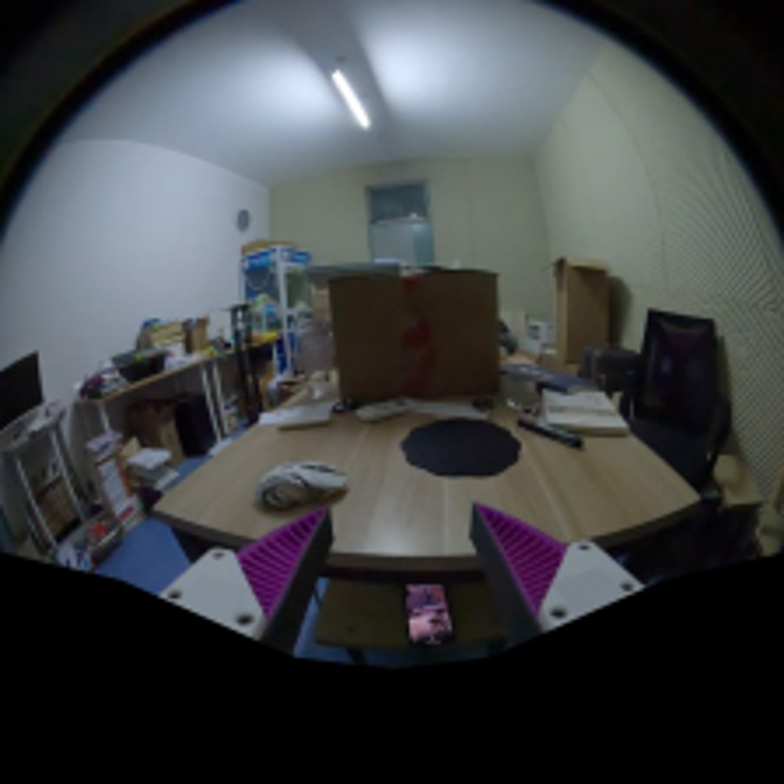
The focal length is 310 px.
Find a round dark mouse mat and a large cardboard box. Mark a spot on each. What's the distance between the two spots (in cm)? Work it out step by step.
Round dark mouse mat: pixel (460, 446), depth ≈ 49.7 cm
Large cardboard box: pixel (414, 334), depth ≈ 72.6 cm
Offset in the image plane ≈ 23.6 cm
Depth offset = 72.6 − 49.7 = 22.9 cm
Total distance = √(offset in the image plane² + depth offset²) = √(23.6² + 22.9²) = 32.9 cm
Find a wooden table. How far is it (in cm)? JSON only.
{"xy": [386, 526], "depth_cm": 32.0}
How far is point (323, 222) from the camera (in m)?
3.82
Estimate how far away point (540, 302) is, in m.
3.64
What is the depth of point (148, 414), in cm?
170.3
